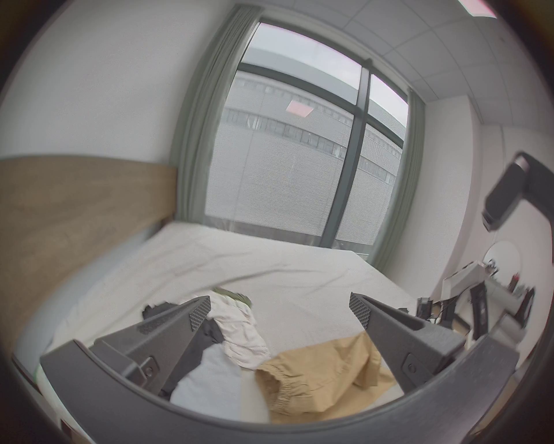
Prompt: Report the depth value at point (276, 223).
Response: Around 1.55 m.

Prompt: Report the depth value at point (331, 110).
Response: Around 1.36 m.

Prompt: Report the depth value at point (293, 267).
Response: Around 1.00 m.

